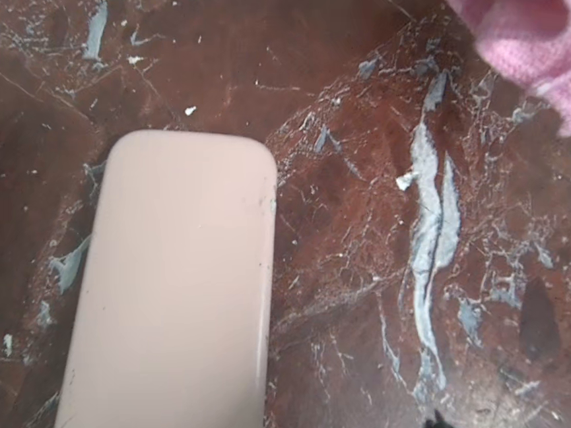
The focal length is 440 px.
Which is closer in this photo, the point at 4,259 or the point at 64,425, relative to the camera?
the point at 64,425

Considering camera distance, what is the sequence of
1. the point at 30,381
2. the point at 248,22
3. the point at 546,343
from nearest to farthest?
the point at 30,381, the point at 546,343, the point at 248,22

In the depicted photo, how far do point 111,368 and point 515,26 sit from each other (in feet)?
0.542

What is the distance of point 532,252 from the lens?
0.204 metres

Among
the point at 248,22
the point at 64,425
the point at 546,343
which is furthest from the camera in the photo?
the point at 248,22

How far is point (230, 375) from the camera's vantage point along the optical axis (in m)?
0.150

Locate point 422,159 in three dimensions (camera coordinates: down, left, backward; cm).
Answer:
(-2.3, -5.8, -21.0)

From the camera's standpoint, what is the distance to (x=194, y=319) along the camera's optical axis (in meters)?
0.153

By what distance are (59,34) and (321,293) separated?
17.7 centimetres

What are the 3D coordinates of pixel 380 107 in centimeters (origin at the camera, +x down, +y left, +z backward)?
(-4.7, -4.1, -21.5)

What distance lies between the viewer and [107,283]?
152 mm

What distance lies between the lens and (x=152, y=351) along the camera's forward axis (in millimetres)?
148

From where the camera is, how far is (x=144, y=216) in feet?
0.526

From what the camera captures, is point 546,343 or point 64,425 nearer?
point 64,425

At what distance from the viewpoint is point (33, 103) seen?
7.84 inches

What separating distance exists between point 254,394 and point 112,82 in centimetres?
14.9

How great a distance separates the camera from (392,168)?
20.8 centimetres

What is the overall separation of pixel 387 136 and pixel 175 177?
10.0 cm

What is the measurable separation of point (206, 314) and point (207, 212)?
35mm

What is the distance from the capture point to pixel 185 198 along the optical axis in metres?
0.164

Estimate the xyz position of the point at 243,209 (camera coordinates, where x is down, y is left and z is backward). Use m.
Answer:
(-0.002, 0.017, -0.166)

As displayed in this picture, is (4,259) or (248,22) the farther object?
(248,22)

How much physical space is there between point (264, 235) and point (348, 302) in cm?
4.9
